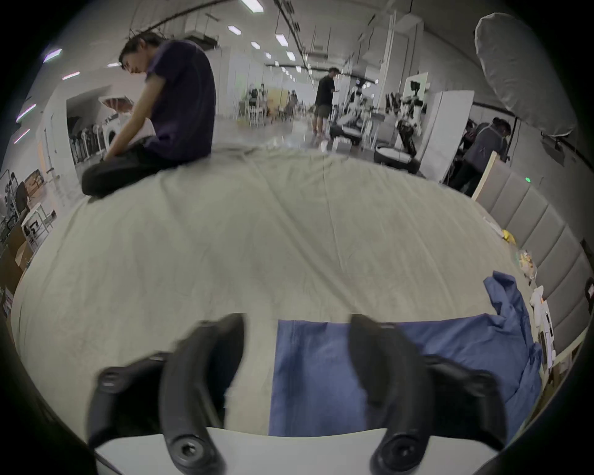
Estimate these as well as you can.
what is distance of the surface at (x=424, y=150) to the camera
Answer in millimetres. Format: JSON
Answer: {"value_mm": 2486}
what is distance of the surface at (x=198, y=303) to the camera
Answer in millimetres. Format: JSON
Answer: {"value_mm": 176}
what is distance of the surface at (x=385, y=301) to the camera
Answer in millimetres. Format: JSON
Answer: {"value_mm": 210}
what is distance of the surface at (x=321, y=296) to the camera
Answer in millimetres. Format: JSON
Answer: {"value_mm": 207}
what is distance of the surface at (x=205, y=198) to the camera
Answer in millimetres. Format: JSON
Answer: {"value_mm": 338}
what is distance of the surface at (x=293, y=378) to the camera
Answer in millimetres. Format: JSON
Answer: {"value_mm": 132}
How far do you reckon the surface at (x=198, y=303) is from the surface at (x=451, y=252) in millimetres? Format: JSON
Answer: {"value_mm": 507}
